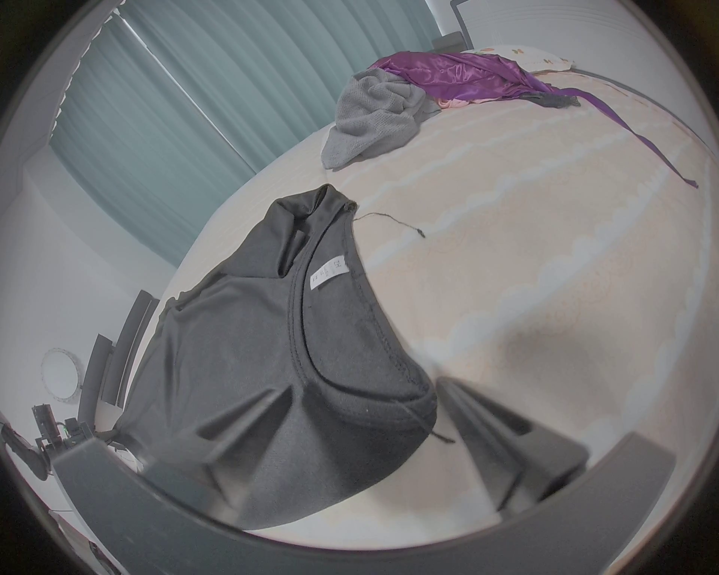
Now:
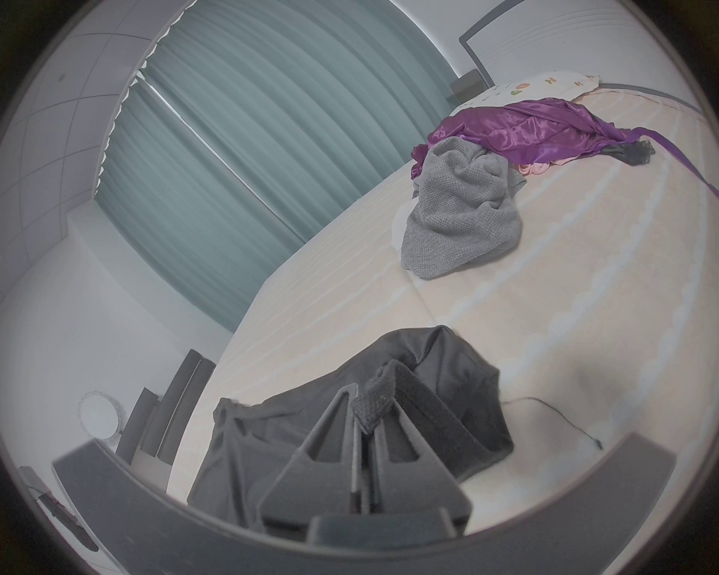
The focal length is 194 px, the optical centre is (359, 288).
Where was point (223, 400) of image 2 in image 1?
[169, 300]
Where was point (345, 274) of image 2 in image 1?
[282, 182]
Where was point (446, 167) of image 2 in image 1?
[360, 86]
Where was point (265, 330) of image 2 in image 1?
[210, 242]
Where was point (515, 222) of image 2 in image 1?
[404, 126]
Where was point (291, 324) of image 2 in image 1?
[232, 227]
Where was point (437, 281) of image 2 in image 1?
[342, 170]
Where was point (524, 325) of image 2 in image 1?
[385, 180]
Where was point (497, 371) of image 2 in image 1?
[355, 203]
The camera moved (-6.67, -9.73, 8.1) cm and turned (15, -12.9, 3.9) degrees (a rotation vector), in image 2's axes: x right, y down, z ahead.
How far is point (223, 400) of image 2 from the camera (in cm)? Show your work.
Match in image 1: (169, 300)
Lens distortion: too large to triangulate
Depth ≈ 37.7 cm
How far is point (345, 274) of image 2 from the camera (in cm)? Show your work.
Match in image 1: (282, 182)
Lens distortion: too large to triangulate
Depth ≈ 42.8 cm
